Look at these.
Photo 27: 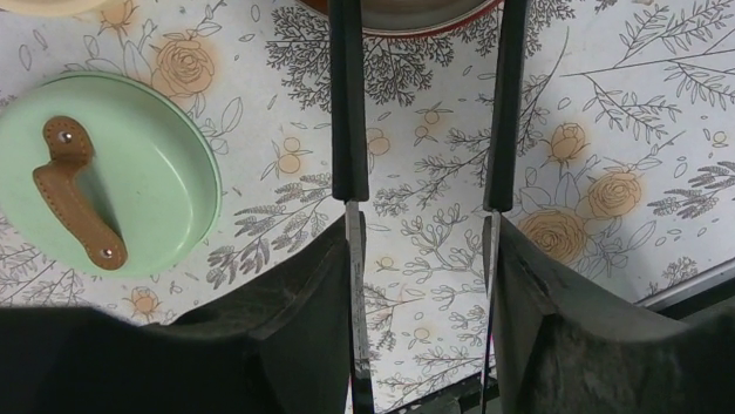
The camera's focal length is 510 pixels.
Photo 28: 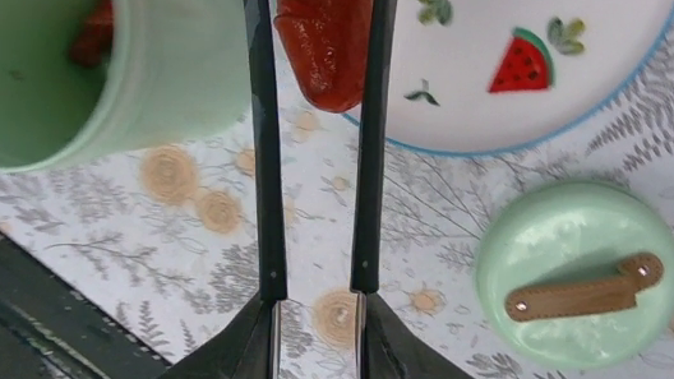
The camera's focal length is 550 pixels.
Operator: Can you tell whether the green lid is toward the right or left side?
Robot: Right
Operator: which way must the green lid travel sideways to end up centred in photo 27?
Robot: Right
